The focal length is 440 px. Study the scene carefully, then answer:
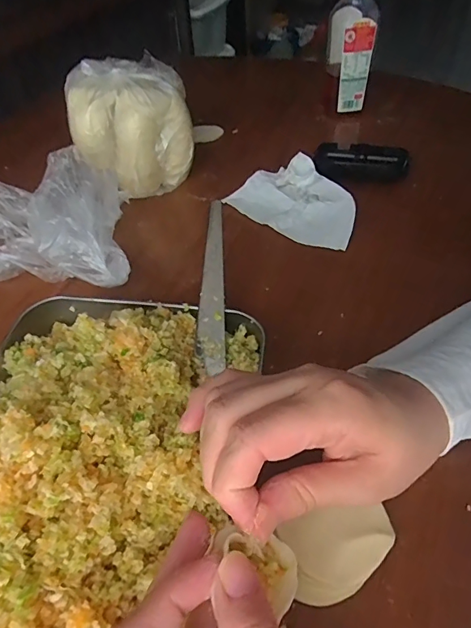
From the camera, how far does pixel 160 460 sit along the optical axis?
249mm

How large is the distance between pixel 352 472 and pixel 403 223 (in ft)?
1.089

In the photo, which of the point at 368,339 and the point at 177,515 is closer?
the point at 177,515

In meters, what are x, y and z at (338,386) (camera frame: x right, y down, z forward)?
(0.045, 0.032, 0.192)

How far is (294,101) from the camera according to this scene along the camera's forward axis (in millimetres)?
667

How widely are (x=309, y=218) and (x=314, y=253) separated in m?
0.057

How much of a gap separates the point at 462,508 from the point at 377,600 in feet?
0.259

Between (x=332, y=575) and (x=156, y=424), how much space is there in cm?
12.8

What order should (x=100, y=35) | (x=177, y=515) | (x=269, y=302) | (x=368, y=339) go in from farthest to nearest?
(x=100, y=35), (x=269, y=302), (x=368, y=339), (x=177, y=515)

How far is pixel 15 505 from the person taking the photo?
0.725 ft

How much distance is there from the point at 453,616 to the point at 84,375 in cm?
25.1

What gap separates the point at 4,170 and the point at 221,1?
1338 mm

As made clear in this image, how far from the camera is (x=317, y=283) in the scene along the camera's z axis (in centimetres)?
42.1

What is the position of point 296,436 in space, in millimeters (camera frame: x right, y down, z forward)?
(25, 51, 182)

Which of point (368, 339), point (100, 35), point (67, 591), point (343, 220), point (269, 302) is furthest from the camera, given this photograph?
point (100, 35)

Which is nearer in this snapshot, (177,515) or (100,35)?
(177,515)

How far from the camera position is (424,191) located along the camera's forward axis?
50.8 cm

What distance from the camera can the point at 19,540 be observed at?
0.213 metres

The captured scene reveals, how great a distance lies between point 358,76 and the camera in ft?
2.071

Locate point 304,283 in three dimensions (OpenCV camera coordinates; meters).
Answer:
(0.066, -0.030, 0.420)

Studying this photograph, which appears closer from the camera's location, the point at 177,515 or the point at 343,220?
the point at 177,515

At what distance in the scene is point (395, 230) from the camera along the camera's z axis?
455 mm

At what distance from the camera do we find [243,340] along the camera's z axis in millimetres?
336
